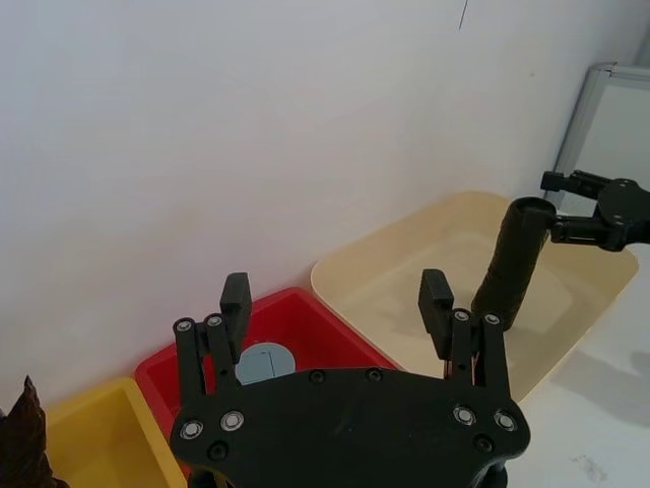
Measured from the camera, the spot at (281, 170) is 38cm away.
The spot at (540, 25) appears at a camera distance of 56cm.
The spot at (135, 183) lies at roughly 30cm from the camera.
Between the spot at (192, 76) and the spot at (501, 261), the greater distance from the camera belongs to the spot at (501, 261).
